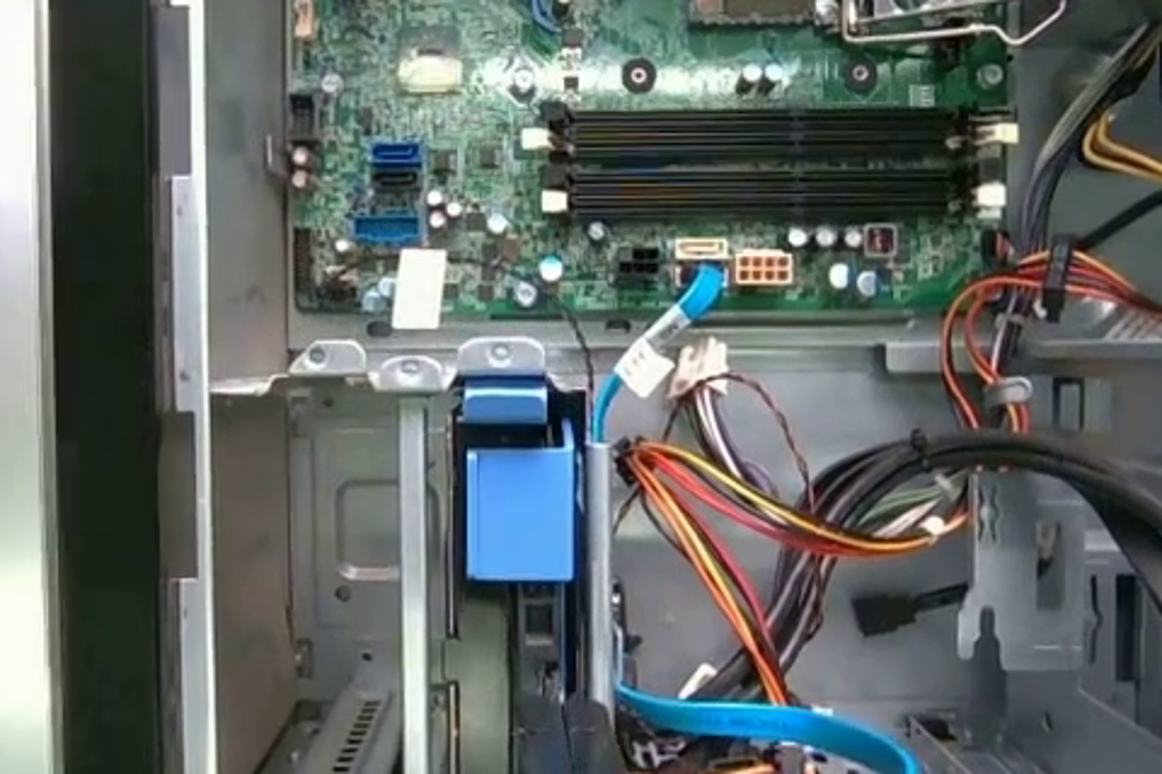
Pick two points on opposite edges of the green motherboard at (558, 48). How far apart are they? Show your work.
True span ≈ 24.2 cm
Opposite edges: (294, 48), (1003, 48)
Span in the image = 1003 - 294 = 709 px
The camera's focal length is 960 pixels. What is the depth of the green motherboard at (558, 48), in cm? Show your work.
Depth = focal length × true span / span in the image = 960 × 24.2 / 709 = 32.8 cm
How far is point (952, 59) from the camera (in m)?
0.316
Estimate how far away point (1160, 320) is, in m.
0.283
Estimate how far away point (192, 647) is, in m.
0.183
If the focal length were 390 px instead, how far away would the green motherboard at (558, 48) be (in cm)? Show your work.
Depth = focal length × true span / span in the image = 390 × 24.2 / 709 = 13.3 cm
